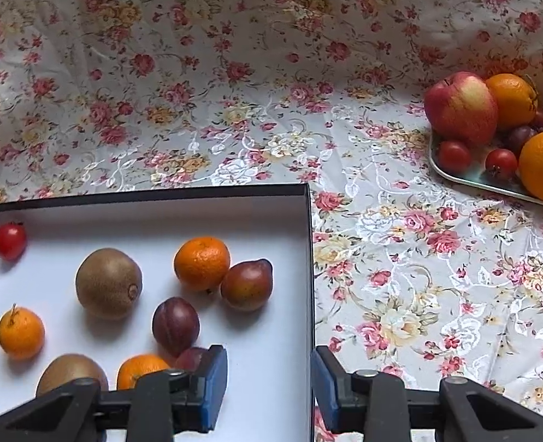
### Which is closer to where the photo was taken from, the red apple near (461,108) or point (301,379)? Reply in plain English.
The nearer to the camera, of the red apple near (461,108) and point (301,379), is point (301,379).

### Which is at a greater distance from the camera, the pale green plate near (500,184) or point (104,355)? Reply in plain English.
For the pale green plate near (500,184) versus point (104,355), the deeper object is the pale green plate near (500,184).

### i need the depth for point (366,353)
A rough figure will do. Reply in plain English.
Relative to the camera, point (366,353) sits at a depth of 268 millimetres.

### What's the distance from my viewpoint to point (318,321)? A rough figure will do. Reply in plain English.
The range from the camera to point (318,321) is 286 millimetres.

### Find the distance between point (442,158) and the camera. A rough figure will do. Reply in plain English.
The camera sees point (442,158) at a depth of 359 millimetres.

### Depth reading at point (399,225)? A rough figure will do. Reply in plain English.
The distance from the camera to point (399,225) is 336 millimetres.

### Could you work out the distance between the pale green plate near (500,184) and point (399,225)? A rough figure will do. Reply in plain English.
The Euclidean distance from the pale green plate near (500,184) to point (399,225) measures 124 millimetres.

